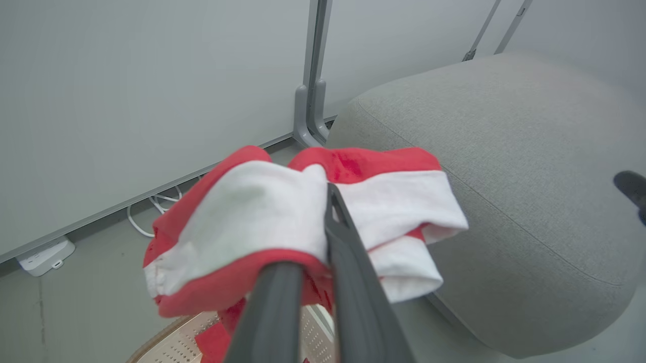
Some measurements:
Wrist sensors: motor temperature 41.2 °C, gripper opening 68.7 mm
1. Pixel (114, 323) or pixel (591, 209): which one is nearer the camera?
pixel (591, 209)
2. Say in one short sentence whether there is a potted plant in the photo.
No, there is no potted plant in the photo.
3. From this vantage point, how far off is the cloth at (242, 212), in cm? Round it.
8
4. Estimate the real-world distance between the cloth at (242, 212) and the grey seat at (505, 152). Measure in cm. Round it.
46
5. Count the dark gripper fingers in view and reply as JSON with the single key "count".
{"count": 2}
6. Estimate the camera's range to the grey seat at (505, 152). Measure in cm. Round it.
40
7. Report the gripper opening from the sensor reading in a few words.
68.7 mm
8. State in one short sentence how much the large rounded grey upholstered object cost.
I can't tell from the photo how much it cost.
